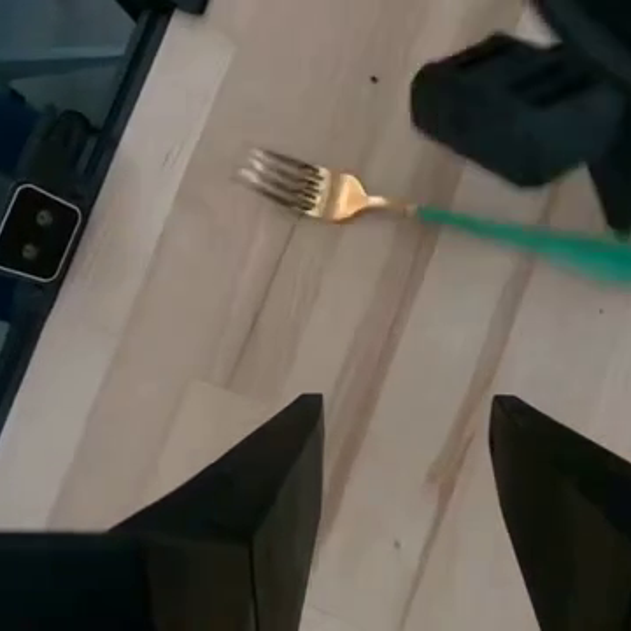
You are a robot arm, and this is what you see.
Of the fork located at (316, 191) and the teal handle located at (612, 262), how many sit further right in the photo than the teal handle located at (612, 262): none or one? None
If you traced a finger across the picture starting from its right side, would it hit the fork located at (316, 191) after the teal handle located at (612, 262)? Yes
